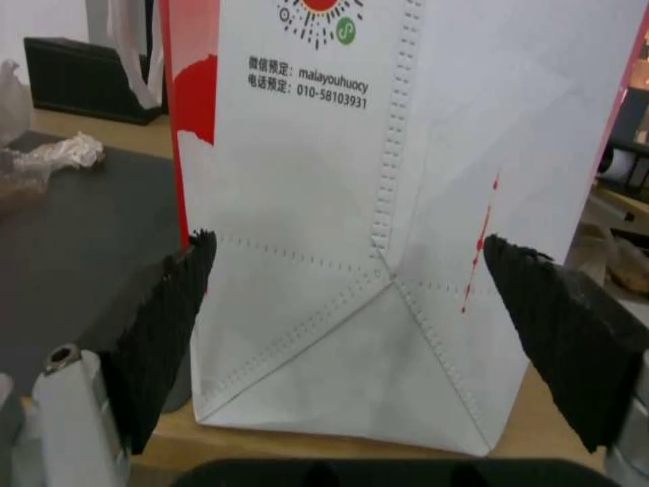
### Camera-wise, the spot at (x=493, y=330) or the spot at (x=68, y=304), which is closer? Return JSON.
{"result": "spot at (x=493, y=330)"}

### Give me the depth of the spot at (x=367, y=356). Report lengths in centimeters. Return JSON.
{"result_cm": 18.8}

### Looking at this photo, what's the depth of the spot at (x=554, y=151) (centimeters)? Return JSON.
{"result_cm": 16.4}

